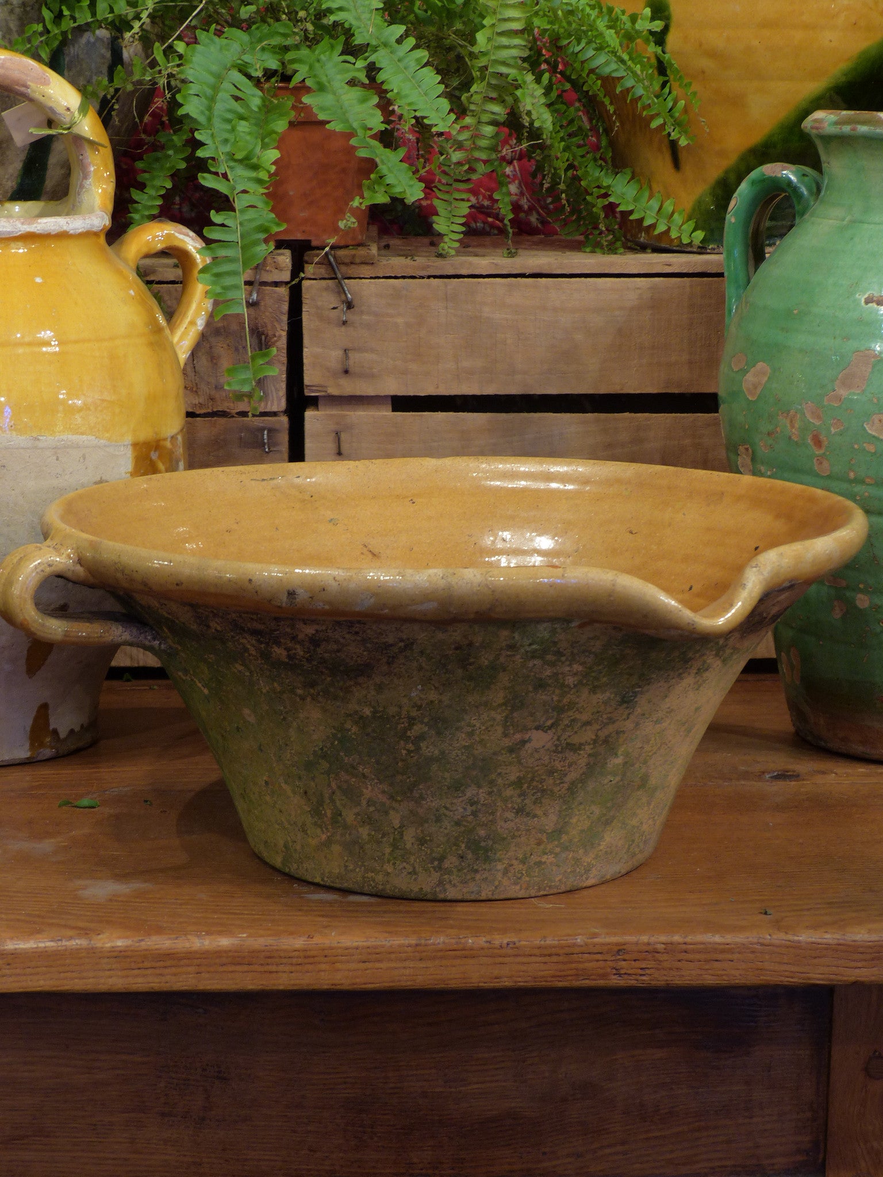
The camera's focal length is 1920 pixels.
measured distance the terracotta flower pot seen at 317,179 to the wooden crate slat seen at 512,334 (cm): 17.0
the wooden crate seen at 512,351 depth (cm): 133.3
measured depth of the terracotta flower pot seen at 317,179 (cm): 130.0
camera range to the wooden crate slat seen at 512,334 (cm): 132.9
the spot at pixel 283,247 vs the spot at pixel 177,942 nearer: spot at pixel 177,942
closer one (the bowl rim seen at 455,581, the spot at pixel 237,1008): bowl rim seen at 455,581
